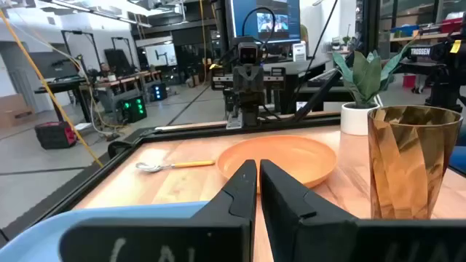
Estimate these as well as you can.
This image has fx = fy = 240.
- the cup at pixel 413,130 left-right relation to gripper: Right
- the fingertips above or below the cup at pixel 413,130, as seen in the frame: Below
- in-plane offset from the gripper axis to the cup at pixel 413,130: 18 cm right; 3 cm down
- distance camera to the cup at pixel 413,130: 25 cm
